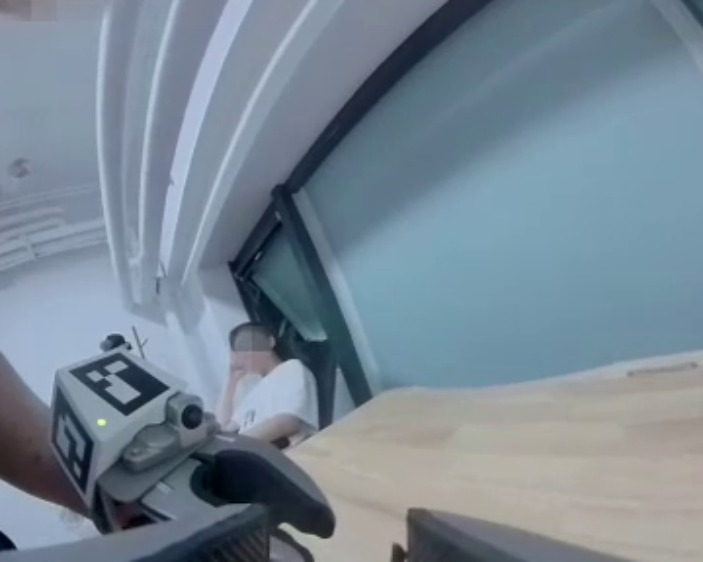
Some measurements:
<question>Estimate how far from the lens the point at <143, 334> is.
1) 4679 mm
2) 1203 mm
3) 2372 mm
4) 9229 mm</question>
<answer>3</answer>
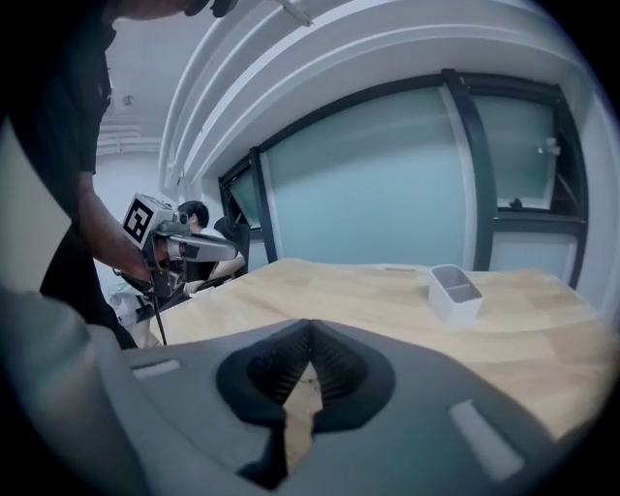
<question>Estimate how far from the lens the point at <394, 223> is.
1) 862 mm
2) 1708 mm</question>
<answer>1</answer>
